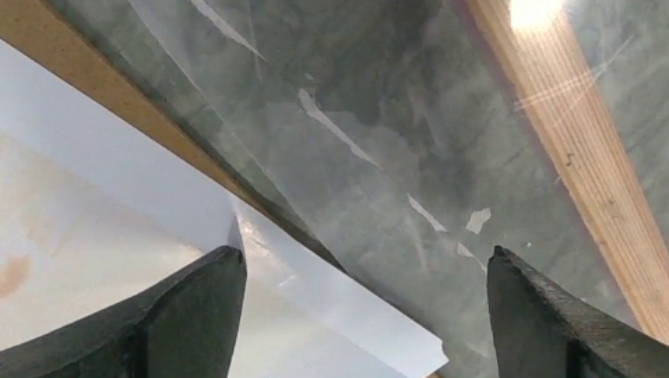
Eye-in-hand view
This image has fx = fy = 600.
distance from point x=379, y=0 to point x=280, y=352? Give it in meters. -> Roughly 0.10 meters
How far does point x=118, y=172 lie from the point of view of this shot? Give it in meters. -> Roughly 0.14 meters
Please tell me whether point x=92, y=377 or point x=102, y=183 is farther from the camera. -> Point x=102, y=183
What is the distance between point x=24, y=53 and point x=92, y=377, measured point to point? Give it in meters. -> Roughly 0.07 meters
What's the z-distance of point x=549, y=288 from the camera? Give it in meters. -> Roughly 0.11 meters
